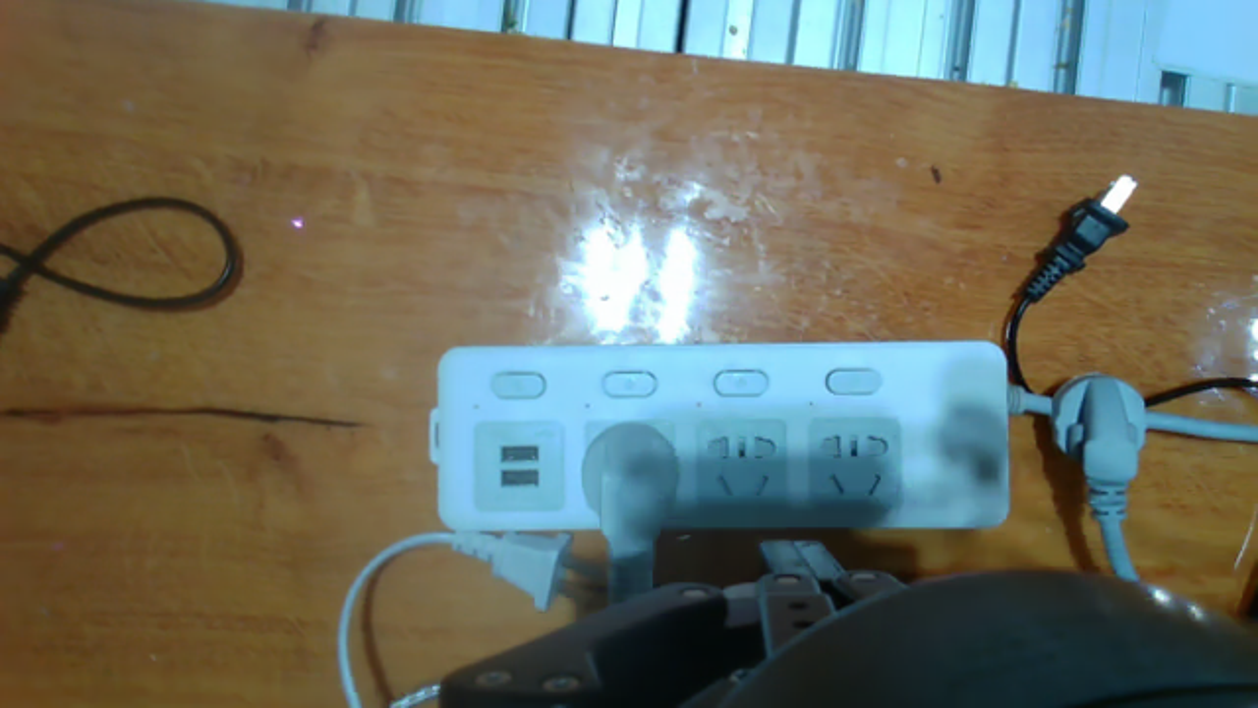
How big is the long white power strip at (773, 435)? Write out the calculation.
Actual size ≈ 21.7 cm
Edges: (431, 439), (1007, 433)
Size in pixels = √((1007 - 431)² + (439 - 433)²) = 576 px
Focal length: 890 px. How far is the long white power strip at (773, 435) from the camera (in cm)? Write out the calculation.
Distance from the camera = focal length × actual size / size in pixels = 890 × 21.7 / 576 = 33.5 cm
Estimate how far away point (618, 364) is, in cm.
33.4
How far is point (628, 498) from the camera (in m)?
0.304
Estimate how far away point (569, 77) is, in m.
0.369
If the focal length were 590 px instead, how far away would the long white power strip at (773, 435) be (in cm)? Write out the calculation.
Distance from the camera = focal length × actual size / size in pixels = 590 × 21.7 / 576 = 22.2 cm
